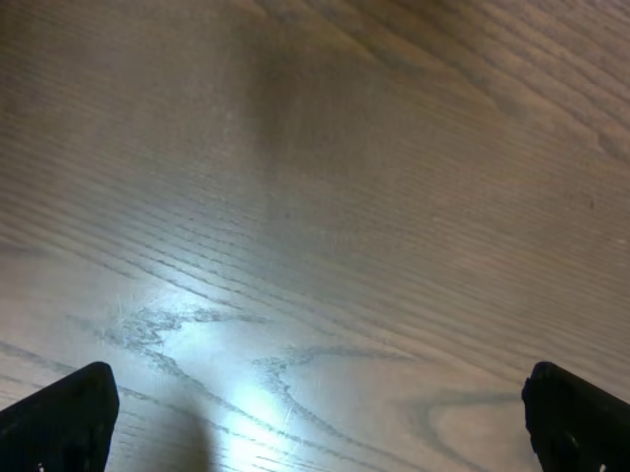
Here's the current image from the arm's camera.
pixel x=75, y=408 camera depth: 8.0 centimeters
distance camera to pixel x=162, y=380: 28.5 centimeters
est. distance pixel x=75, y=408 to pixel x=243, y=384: 22.4 centimeters
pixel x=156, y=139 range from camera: 26.2 centimeters
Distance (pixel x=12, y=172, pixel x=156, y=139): 8.8 centimeters
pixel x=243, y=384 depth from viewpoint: 29.2 centimeters
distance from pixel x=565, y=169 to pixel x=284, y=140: 19.7 centimeters
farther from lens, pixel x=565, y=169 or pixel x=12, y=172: pixel x=565, y=169
